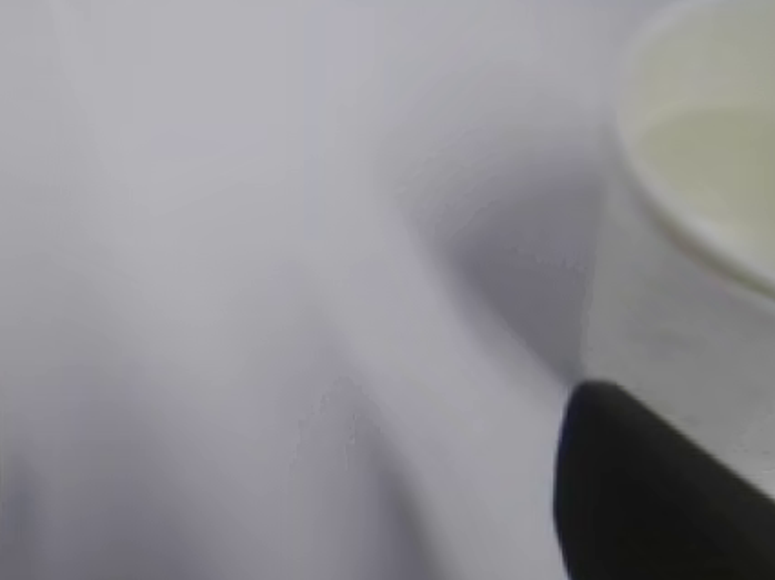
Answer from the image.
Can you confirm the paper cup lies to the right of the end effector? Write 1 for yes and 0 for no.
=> 1
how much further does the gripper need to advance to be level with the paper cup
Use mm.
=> About 27 millimeters.
